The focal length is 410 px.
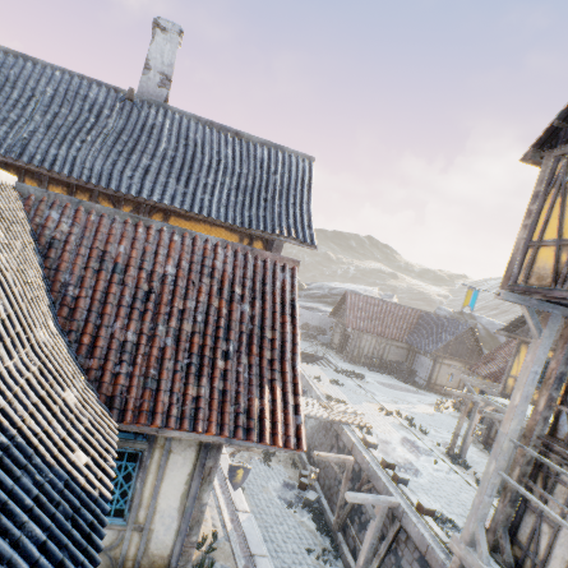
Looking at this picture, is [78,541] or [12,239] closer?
[78,541]

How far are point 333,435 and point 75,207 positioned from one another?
53.3ft

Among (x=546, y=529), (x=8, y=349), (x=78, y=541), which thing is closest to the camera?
(x=78, y=541)

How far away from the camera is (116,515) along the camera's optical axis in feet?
19.9

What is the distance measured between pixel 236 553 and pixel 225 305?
539 centimetres

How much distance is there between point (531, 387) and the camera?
9571 mm

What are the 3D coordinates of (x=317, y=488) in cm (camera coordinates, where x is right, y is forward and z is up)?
(144, 1816, -930)

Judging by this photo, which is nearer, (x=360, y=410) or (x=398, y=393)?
(x=360, y=410)

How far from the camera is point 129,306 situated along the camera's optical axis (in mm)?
6635

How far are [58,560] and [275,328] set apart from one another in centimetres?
539

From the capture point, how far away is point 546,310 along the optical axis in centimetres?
947

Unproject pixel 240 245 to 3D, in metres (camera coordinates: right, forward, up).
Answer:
(-0.92, 8.31, 0.75)

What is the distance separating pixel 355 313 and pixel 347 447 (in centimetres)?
2052

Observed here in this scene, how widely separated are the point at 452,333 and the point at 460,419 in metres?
15.7

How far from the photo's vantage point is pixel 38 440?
3.33 metres

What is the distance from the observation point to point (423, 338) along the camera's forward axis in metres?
35.7

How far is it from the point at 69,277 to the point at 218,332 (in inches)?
105

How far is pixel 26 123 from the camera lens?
10051 mm

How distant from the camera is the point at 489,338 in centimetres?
5018

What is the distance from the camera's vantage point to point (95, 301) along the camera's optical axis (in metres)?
6.36

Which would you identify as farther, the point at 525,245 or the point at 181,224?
the point at 181,224

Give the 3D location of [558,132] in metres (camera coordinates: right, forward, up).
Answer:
(5.77, 9.76, 3.19)

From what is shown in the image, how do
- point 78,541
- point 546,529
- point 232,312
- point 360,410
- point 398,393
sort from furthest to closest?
point 398,393 → point 360,410 → point 546,529 → point 232,312 → point 78,541
